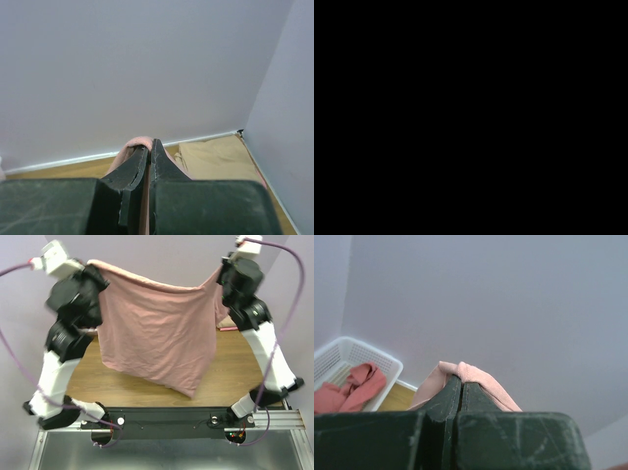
**please estimate depth for the white basket at <374, 356>
A) 29 inches B) 15 inches C) 21 inches**
A

**How far off is pixel <414, 249> from whoever took this picture?
A) 6 inches B) 21 inches C) 11 inches**
B

**How much distance separates the camera from pixel <532, 377>?
A) 60 inches B) 30 inches**
B

**Pixel <440, 316> is how far from the camera?
A) 25 inches B) 15 inches**
A

